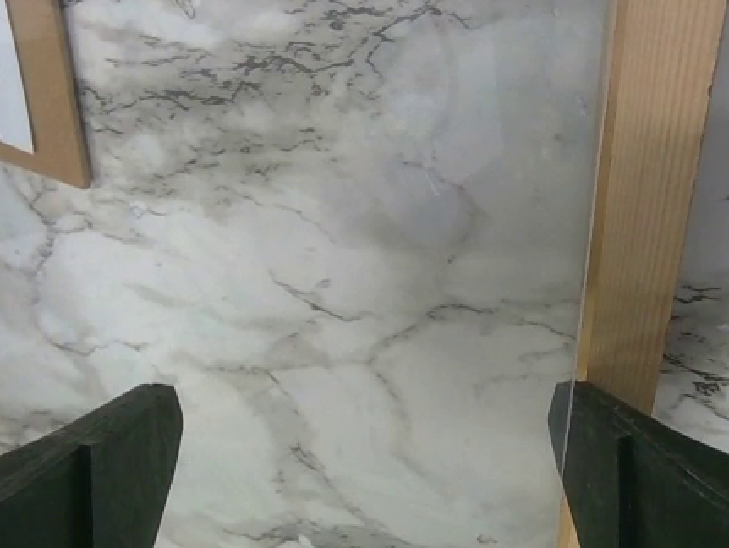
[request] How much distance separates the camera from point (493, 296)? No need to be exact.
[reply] About 17 cm
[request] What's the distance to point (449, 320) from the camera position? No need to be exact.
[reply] About 18 cm
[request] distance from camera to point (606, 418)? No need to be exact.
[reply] About 11 cm
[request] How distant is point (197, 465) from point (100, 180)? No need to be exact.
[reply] About 12 cm
